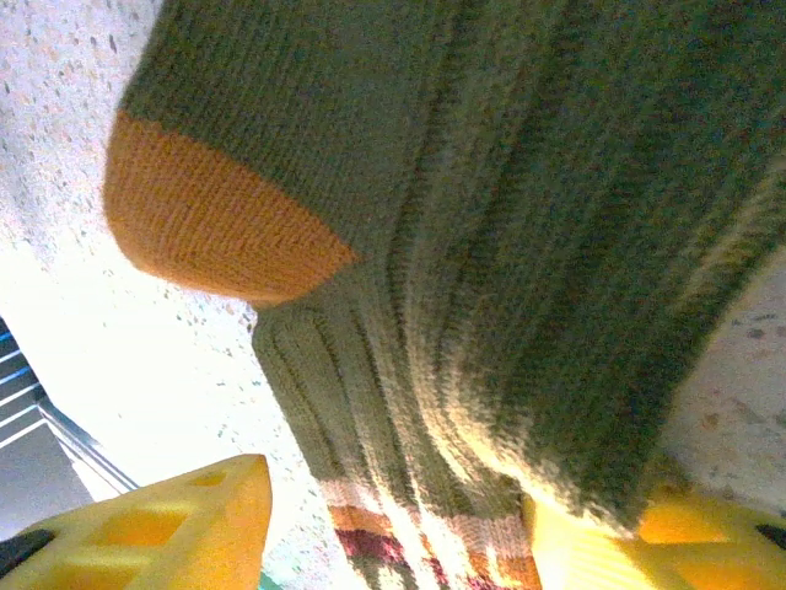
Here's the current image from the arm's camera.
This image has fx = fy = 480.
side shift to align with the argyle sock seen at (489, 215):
11 millimetres right.
